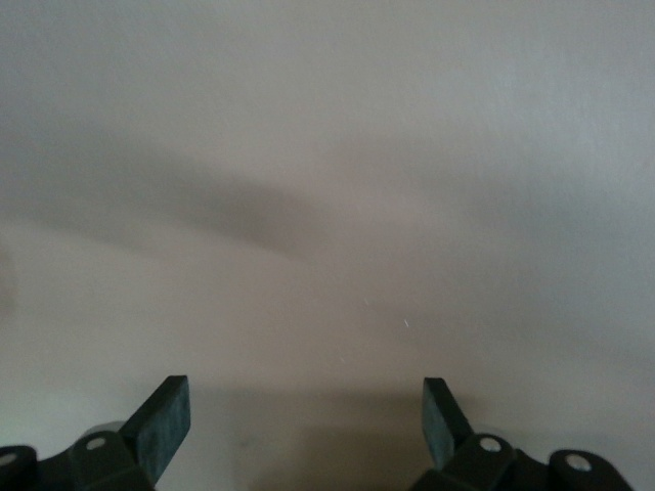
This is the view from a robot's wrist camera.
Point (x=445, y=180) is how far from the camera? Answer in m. 0.250 meters
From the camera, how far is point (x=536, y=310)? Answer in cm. 29.1 centimeters
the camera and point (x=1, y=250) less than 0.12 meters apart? no
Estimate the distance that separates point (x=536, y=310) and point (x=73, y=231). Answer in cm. 33.2 centimeters
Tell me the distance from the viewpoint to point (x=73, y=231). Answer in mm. 265 millimeters
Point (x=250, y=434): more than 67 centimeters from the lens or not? no
